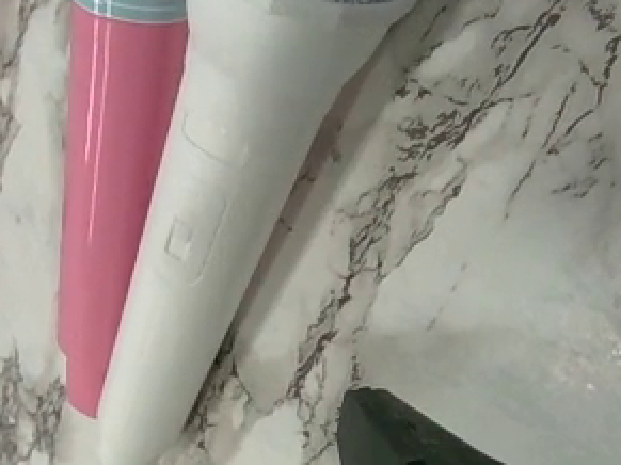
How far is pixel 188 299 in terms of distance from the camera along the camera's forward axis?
0.231 m

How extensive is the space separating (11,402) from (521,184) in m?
0.340

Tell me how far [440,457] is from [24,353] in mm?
341

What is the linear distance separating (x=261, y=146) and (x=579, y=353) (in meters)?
0.080

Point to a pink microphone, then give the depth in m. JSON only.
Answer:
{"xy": [120, 62], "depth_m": 0.227}

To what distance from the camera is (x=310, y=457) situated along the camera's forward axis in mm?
251

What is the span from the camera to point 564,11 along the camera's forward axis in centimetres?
16.9

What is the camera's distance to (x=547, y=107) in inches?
6.90

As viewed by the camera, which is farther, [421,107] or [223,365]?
[223,365]

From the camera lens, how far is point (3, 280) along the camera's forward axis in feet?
1.340

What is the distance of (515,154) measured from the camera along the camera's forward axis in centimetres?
18.3

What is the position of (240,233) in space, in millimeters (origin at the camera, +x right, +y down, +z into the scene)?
(-18, 0, 212)

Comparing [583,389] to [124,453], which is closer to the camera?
[583,389]

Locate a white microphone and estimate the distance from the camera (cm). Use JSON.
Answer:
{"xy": [237, 148], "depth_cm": 19.3}

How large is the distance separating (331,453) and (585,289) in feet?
0.322

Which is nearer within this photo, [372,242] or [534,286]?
[534,286]

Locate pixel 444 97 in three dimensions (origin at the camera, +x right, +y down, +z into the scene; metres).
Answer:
(0.028, -0.029, 0.193)

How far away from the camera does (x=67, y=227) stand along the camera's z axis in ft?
0.895

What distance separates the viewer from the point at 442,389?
0.208 metres
